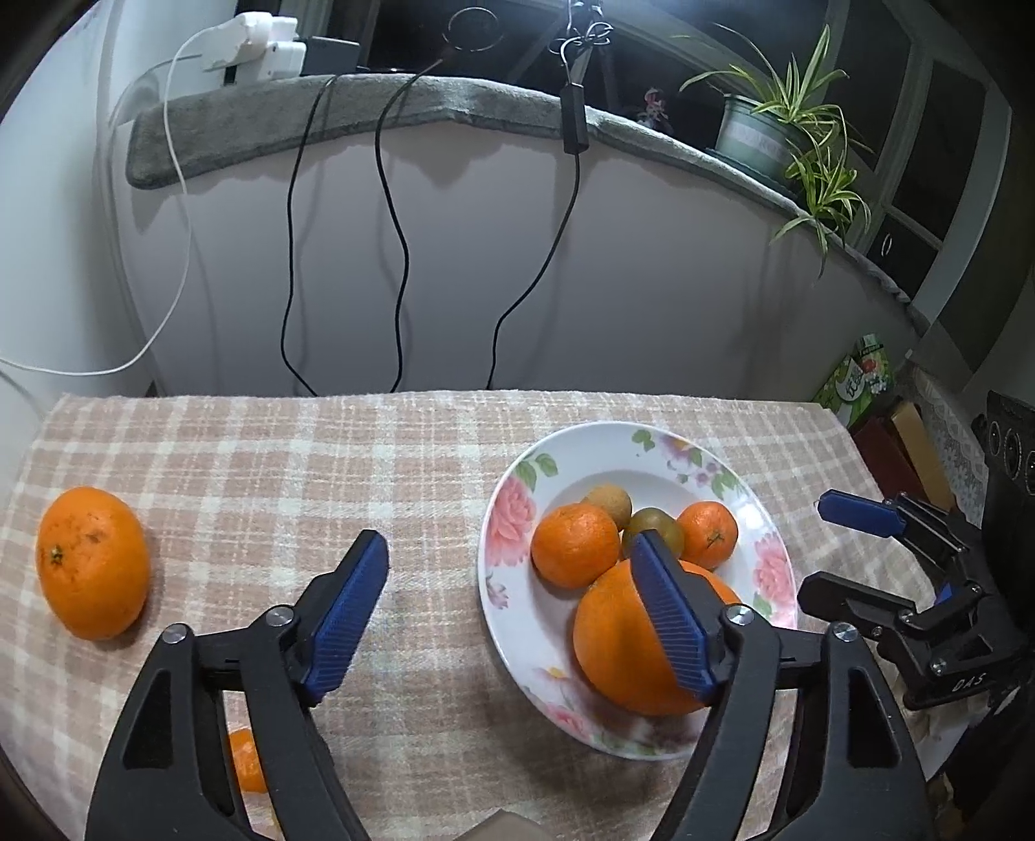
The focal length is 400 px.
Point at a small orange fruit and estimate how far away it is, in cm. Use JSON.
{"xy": [576, 544], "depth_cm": 15.5}
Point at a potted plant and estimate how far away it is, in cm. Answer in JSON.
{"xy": [767, 150], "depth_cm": 34.4}
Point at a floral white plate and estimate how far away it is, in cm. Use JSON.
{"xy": [663, 471], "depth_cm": 22.3}
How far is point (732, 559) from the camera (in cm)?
19.7
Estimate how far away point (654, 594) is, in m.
0.095
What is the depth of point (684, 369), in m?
0.559
